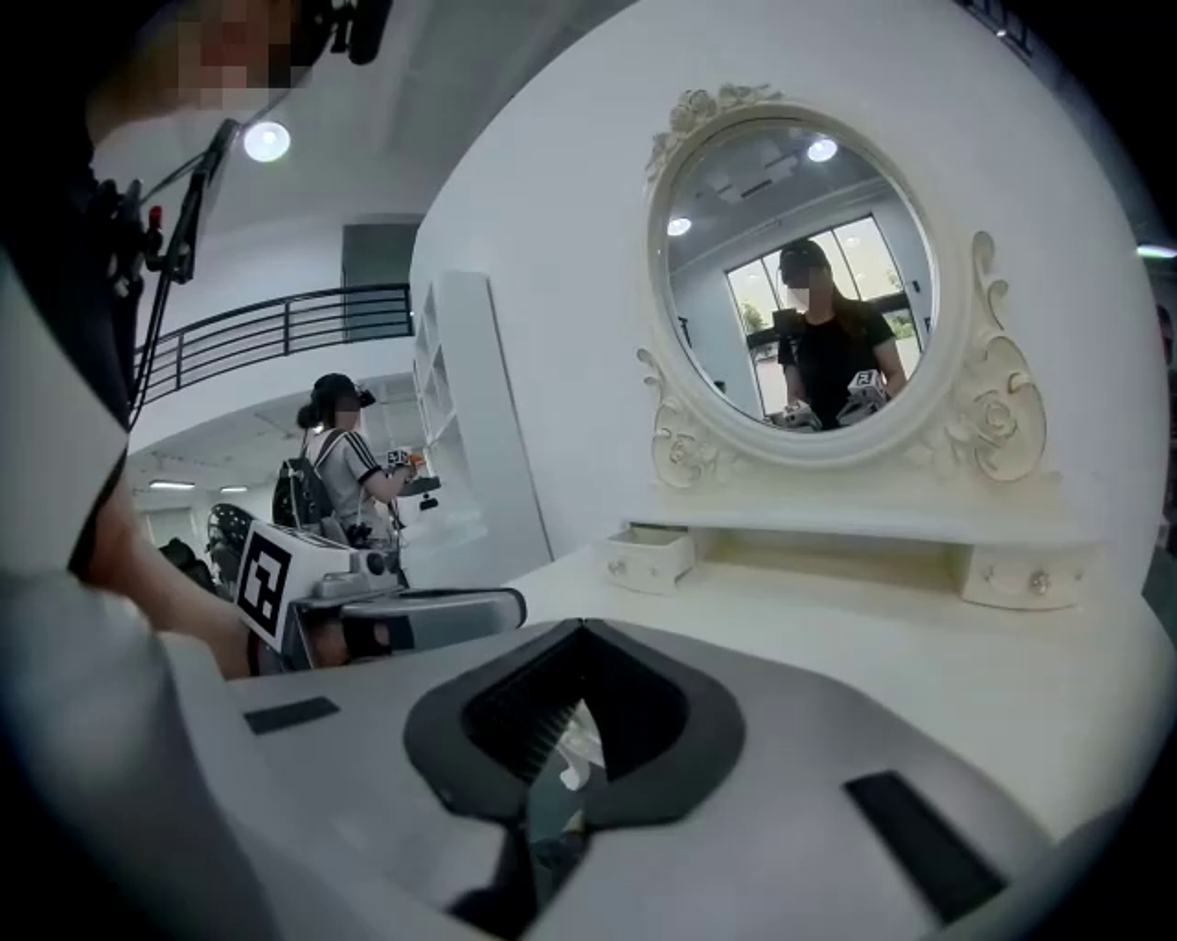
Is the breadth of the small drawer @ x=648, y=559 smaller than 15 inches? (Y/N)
Y

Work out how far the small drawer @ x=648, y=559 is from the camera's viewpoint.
approx. 16.2 inches

